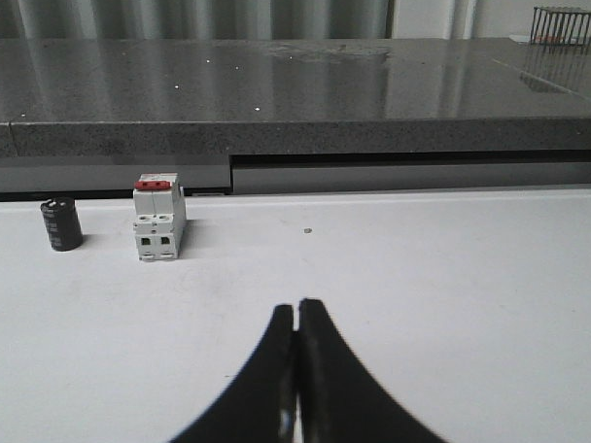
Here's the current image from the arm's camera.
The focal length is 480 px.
### Let me know the depth of the surface at <130, 414>.
Options: 91.2cm | 31.0cm | 53.2cm | 156.2cm
31.0cm

### What's the camera's distance to the surface at <494, 290>?
Options: 80.2cm | 42.5cm | 285.6cm | 151.4cm
42.5cm

### I'd like to know which is nearer the camera: the surface at <201, 32> or the surface at <182, 111>.
Options: the surface at <201, 32> | the surface at <182, 111>
the surface at <182, 111>

### Who is nearer to the camera, the surface at <363, 262> or the surface at <52, 349>?
Options: the surface at <363, 262> | the surface at <52, 349>
the surface at <52, 349>

### Where along the depth axis is the surface at <438, 358>, counting from the camera?
Options: 65.5cm | 35.5cm
35.5cm

